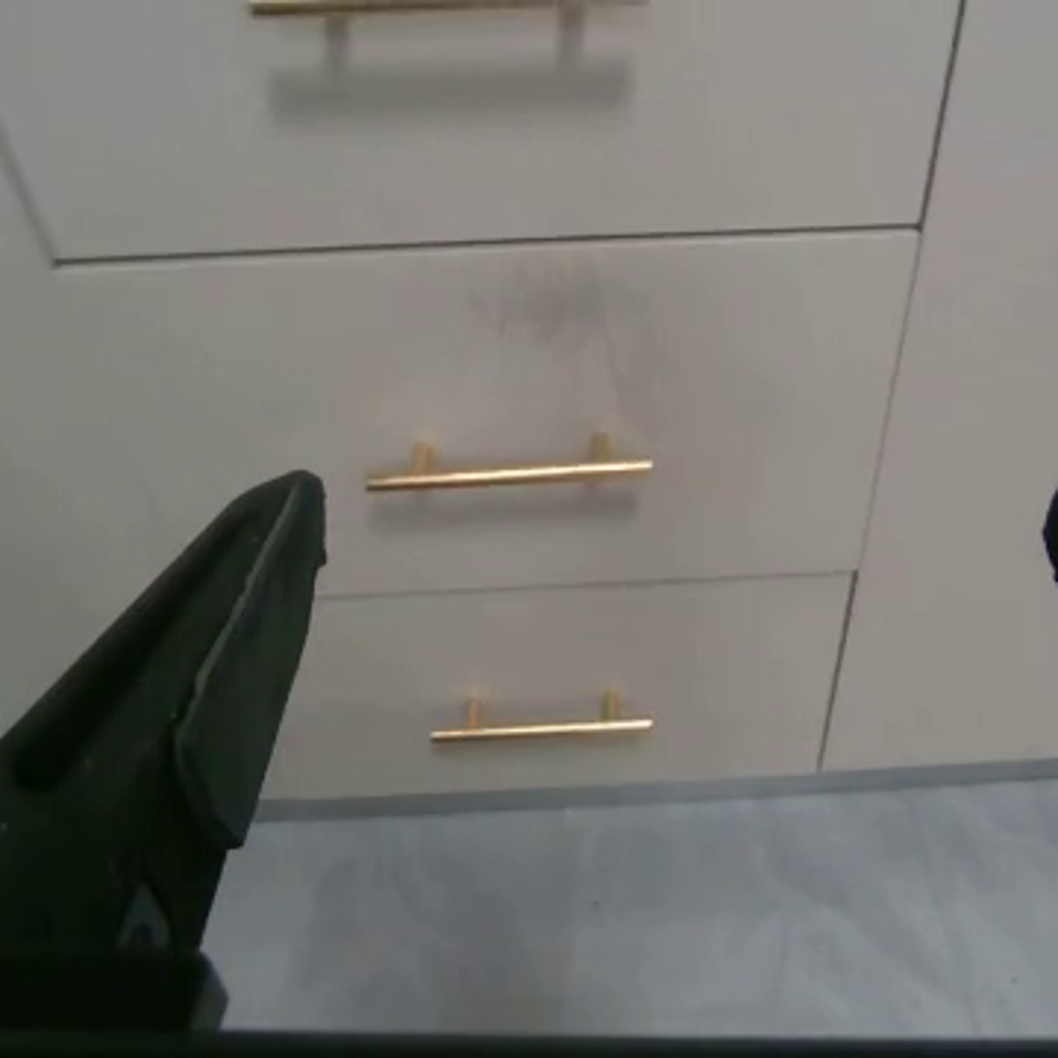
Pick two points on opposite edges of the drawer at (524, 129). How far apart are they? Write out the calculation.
True span ≈ 37.9 cm
Endpoints: (4, 129), (933, 129)
Span in pixels = 933 - 4 = 929 px
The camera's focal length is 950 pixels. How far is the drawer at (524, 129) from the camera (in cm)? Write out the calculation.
Distance from the camera = focal length × true span / span in pixels = 950 × 37.9 / 929 = 38.8 cm
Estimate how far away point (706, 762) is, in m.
0.678
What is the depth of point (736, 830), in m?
0.773
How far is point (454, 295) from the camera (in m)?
0.433
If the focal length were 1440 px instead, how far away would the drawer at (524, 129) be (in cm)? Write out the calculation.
Distance from the camera = focal length × true span / span in pixels = 1440 × 37.9 / 929 = 58.7 cm
